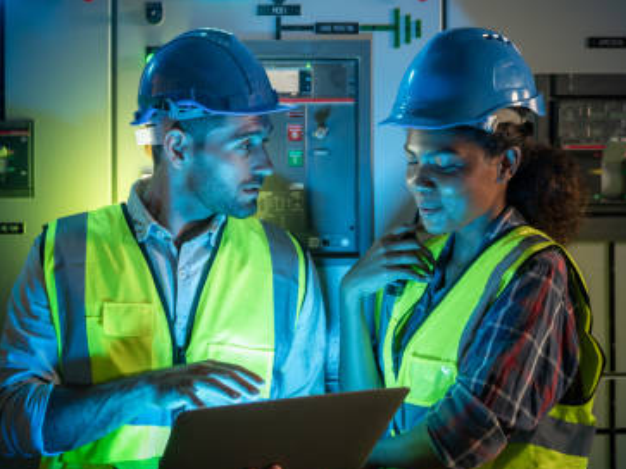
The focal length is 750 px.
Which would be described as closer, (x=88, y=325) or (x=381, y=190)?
(x=88, y=325)

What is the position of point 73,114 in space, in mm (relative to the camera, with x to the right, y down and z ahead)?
(-712, -355, 2235)

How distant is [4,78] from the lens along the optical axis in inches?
87.8

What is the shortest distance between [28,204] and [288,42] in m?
0.91

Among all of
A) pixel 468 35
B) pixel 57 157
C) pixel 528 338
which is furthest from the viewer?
pixel 57 157

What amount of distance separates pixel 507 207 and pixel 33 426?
3.68 ft

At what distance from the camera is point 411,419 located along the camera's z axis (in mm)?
1626

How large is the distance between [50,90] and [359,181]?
3.14 feet

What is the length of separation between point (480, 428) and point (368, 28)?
1.33 m

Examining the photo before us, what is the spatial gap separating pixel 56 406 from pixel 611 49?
1883 mm

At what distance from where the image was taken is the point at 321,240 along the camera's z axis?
225cm

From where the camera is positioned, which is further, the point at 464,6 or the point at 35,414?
the point at 464,6

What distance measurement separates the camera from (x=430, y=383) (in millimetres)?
1587

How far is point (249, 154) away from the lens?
170cm

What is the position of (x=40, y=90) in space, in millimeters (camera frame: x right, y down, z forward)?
(-810, -426, 2237)

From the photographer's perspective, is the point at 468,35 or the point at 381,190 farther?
the point at 381,190

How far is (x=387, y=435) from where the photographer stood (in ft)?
5.72

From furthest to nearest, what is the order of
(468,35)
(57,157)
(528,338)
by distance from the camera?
(57,157) → (468,35) → (528,338)

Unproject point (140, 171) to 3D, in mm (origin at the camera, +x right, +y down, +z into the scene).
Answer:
(-513, -186, 2230)

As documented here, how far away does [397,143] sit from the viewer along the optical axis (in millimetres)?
2297

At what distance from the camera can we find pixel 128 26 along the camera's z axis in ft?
7.38

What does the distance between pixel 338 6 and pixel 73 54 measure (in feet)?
2.64

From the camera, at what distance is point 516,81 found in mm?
1707
